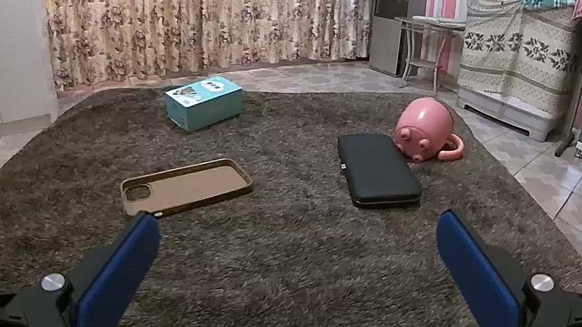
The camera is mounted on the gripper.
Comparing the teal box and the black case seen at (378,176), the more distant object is the teal box.
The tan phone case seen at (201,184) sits 0.384 meters from the camera.
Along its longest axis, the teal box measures 0.127 meters.
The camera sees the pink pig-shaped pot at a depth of 0.440 meters.
